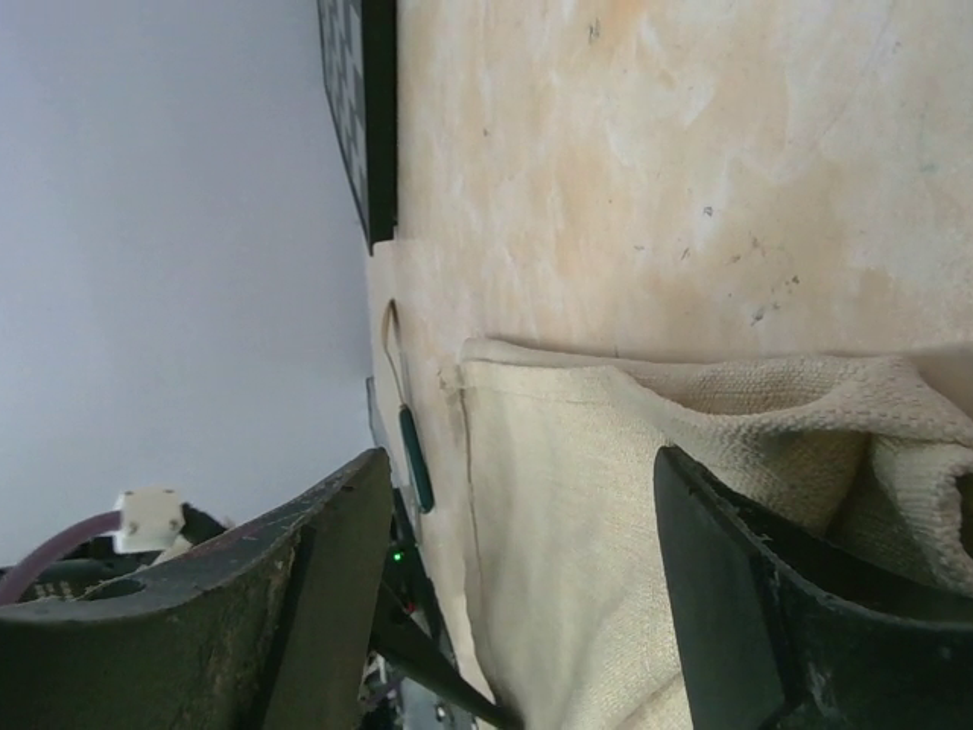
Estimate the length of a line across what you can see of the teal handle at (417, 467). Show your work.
True size ≈ 8.6 cm
Opposite edges: (402, 407), (428, 511)
Size in the image = sqrt((428 - 402)^2 + (511 - 407)^2) = 107 px
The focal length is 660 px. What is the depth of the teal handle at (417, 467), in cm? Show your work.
Distance from the camera = focal length * true size / size in the image = 660 * 8.6 / 107 = 53.0 cm
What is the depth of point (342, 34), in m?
0.464
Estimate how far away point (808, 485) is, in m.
0.105
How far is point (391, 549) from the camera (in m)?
0.626
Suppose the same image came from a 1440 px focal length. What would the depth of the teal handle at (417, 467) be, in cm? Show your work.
Distance from the camera = focal length * true size / size in the image = 1440 * 8.6 / 107 = 115.7 cm
